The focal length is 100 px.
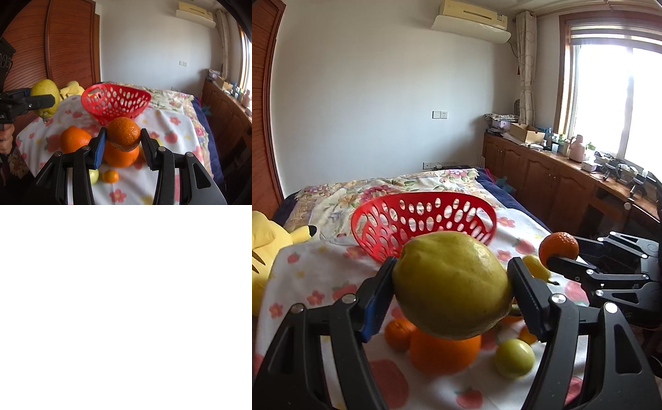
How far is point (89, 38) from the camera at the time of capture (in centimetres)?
105.8

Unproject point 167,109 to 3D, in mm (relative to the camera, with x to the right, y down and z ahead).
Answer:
(455, 56, 931)

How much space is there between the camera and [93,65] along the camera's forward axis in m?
1.32

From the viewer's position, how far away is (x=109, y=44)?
6.624ft

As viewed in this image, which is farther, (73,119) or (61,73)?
(61,73)

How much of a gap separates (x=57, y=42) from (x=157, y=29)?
1.86 metres

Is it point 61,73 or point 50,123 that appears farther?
point 61,73

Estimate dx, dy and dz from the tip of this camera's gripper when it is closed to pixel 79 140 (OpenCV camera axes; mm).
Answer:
(-99, 46, 62)

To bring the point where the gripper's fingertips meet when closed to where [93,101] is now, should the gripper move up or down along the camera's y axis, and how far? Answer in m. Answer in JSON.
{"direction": "up", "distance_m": 0.048}

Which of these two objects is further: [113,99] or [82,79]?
[82,79]

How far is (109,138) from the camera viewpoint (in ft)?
0.35

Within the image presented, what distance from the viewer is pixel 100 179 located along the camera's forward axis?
169 mm

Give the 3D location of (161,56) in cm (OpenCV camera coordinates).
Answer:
(80.4, -100.0, 175.8)

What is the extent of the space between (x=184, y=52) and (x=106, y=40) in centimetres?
182.8

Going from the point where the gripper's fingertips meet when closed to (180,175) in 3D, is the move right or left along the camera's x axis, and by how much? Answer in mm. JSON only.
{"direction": "right", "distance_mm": 46}

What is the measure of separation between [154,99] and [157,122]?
0.82 meters

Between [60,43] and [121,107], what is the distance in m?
0.94

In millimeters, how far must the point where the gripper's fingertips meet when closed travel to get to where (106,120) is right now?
120

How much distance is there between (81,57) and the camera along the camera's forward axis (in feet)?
3.45

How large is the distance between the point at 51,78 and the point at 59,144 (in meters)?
0.80

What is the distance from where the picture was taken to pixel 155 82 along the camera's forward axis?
2096mm

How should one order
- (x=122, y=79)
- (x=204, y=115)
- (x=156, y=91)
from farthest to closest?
(x=122, y=79) > (x=156, y=91) > (x=204, y=115)

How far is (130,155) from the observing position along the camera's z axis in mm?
172

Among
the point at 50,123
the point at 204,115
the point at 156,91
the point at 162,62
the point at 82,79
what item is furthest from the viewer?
the point at 162,62

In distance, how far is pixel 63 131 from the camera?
293mm

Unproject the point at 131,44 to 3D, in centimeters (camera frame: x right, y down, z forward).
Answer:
(17.1, -132.8, 185.5)

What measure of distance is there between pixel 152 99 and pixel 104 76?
69.02 inches
